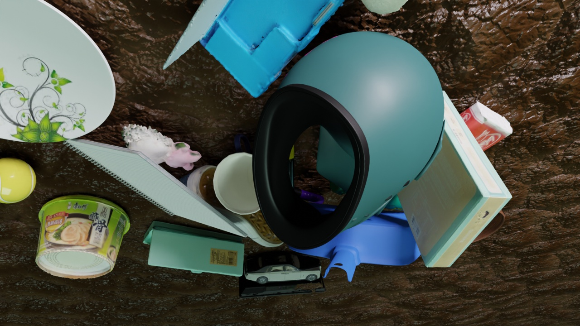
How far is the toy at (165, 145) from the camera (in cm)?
58.3
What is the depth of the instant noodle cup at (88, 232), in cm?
70.9
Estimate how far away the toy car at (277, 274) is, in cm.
92.5
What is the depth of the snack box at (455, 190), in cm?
54.7
